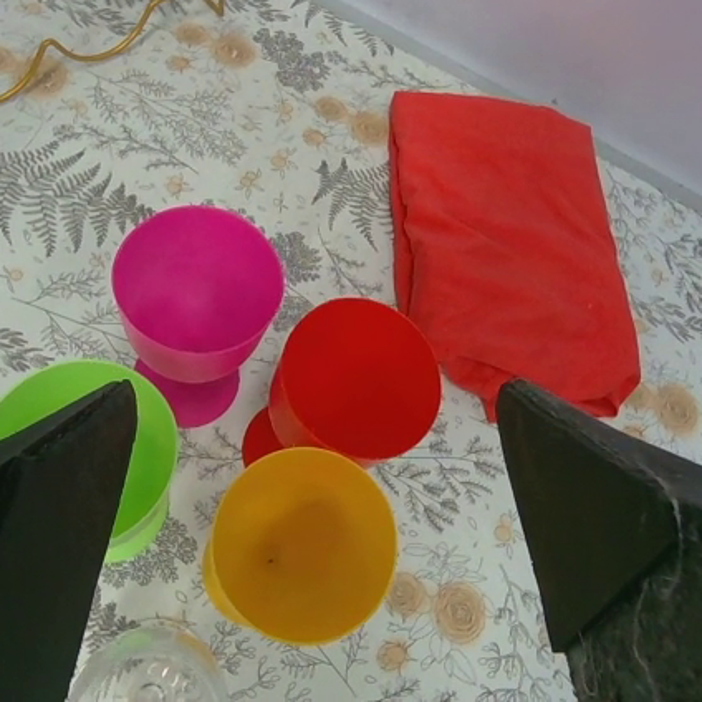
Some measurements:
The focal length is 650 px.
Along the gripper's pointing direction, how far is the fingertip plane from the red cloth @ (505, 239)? Approximately 311 mm.
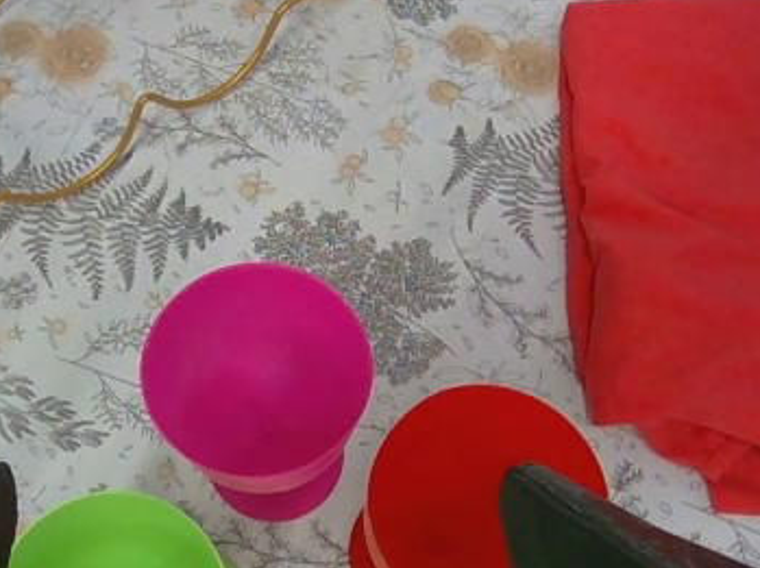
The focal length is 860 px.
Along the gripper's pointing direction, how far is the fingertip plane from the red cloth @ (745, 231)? Approximately 268 mm.
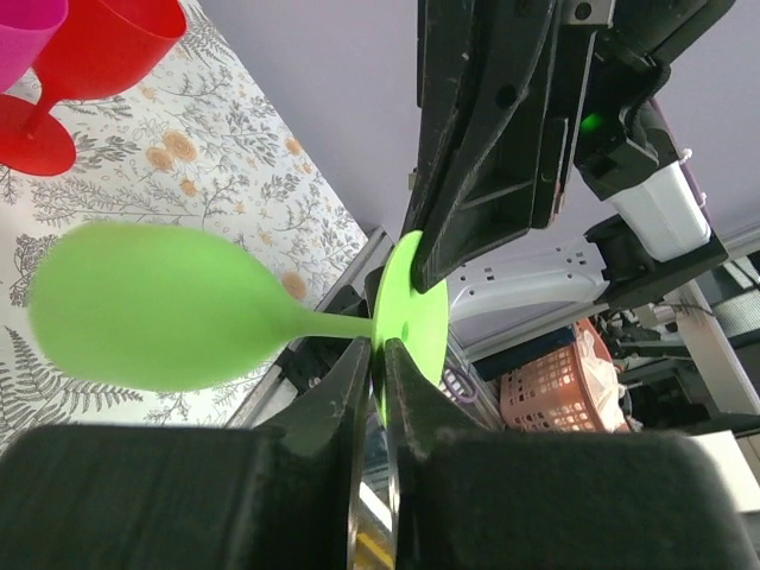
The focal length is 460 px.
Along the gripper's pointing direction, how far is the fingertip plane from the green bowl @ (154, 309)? Approximately 17 mm.
